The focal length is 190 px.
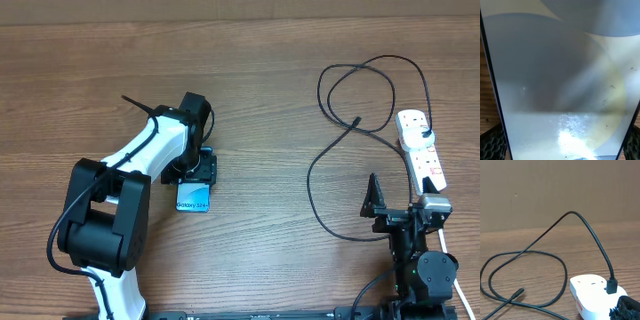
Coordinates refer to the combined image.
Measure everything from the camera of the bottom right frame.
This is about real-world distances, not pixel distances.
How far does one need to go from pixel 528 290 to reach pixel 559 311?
0.073 meters

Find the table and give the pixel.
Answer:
[533,279]

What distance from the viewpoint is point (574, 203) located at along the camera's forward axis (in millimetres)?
632

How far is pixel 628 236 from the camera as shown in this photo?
577 millimetres

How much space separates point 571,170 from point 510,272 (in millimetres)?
356

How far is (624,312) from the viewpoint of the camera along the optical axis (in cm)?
9.5

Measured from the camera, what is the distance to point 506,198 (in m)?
0.576

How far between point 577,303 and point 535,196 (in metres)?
0.391

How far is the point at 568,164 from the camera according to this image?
575mm

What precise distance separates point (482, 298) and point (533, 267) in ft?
0.433

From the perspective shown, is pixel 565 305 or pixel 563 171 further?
pixel 563 171

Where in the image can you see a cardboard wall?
(513, 175)

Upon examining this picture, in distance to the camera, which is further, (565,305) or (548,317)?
(565,305)

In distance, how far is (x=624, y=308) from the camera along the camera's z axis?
96 mm

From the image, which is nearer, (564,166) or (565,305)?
(565,305)

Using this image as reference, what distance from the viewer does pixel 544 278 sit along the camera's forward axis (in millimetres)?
401

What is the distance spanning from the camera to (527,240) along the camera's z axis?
21.78 inches

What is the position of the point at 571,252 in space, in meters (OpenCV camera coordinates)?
(0.026, 0.031, 0.497)

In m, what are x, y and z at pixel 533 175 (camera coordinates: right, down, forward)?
(-0.080, -0.193, 0.565)
